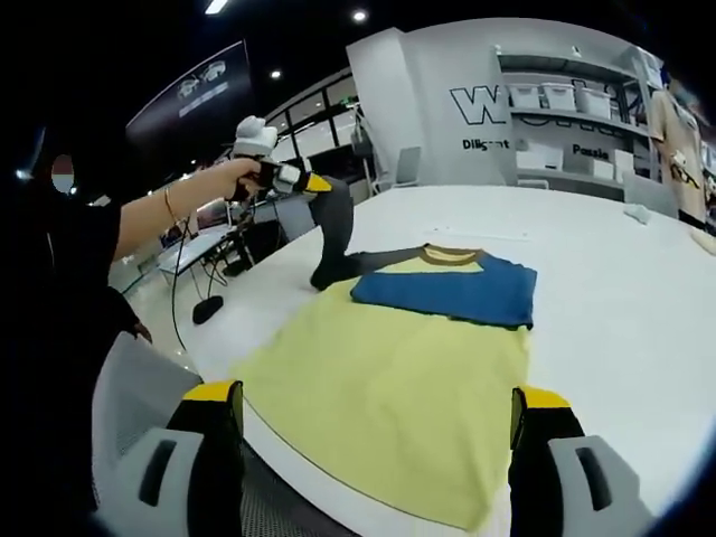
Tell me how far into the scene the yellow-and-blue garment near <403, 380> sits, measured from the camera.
The depth is 24.1 cm.
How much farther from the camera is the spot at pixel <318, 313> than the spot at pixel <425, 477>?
Approximately 24.0 cm.
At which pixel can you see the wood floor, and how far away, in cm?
I'd need a view that shows the wood floor, and this one doesn't.
